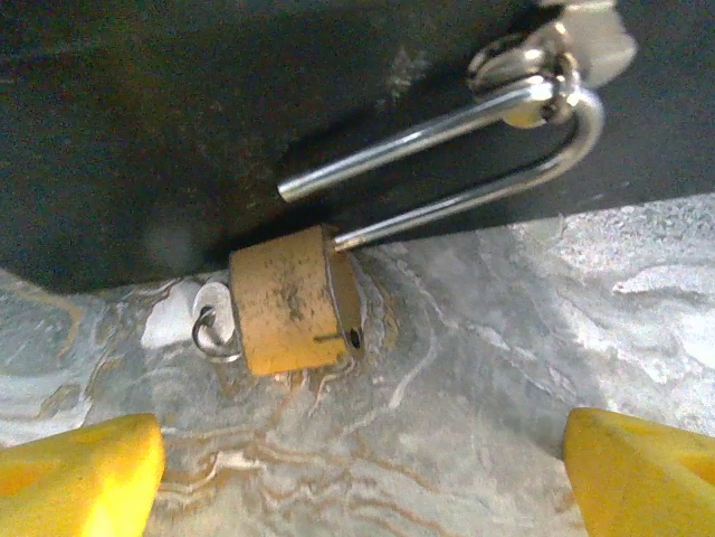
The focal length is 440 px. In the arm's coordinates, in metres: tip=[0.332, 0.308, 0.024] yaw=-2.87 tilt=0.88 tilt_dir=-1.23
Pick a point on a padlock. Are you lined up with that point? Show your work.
Padlock: at (293, 301)
Going straight down, the gripper lands at: (365, 436)
Error right in the picture: about -0.014 m
Error up in the picture: about 0.026 m
Picture right, in the arm's axes = (cos(yaw), sin(yaw)) = (cos(-2.87), sin(-2.87)) = (-0.963, -0.268)
Picture up, in the arm's axes = (-sin(yaw), cos(yaw)) = (0.268, -0.963)
Move = error right * picture right + error up * picture up = -0.014 * (-0.963, -0.268) + 0.026 * (0.268, -0.963) = (0.020, -0.021) m
Target = tip + move = (0.332, 0.308) + (0.020, -0.021) = (0.352, 0.287) m
Distance to move = sqrt(0.020^2 + (-0.021)^2) = 0.029 m
Lined up (within 0.02 m)? 0.029 >= 0.02, so no
